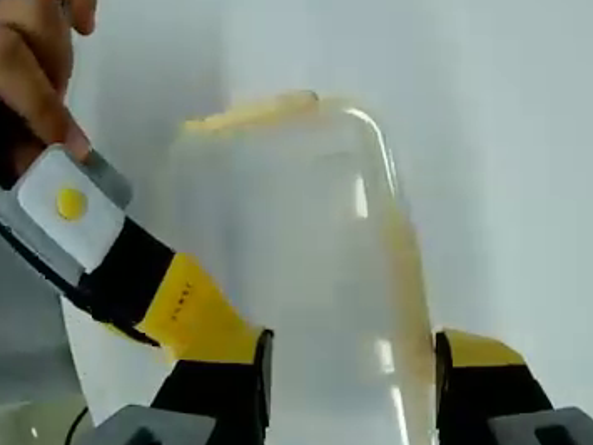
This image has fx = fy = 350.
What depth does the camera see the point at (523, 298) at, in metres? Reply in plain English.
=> The point at (523, 298) lies at roughly 0.170 metres from the camera.
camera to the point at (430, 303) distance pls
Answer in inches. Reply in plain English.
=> In camera coordinates, the point at (430, 303) has a depth of 7.3 inches.
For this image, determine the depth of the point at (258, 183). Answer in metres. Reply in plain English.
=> The point at (258, 183) is at a depth of 0.216 metres.
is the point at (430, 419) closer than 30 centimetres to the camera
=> yes
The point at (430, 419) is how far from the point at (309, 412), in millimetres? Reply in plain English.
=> From the point at (309, 412) to the point at (430, 419) it is 75 millimetres.
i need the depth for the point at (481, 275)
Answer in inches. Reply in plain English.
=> The distance between the lens and the point at (481, 275) is 7.0 inches.
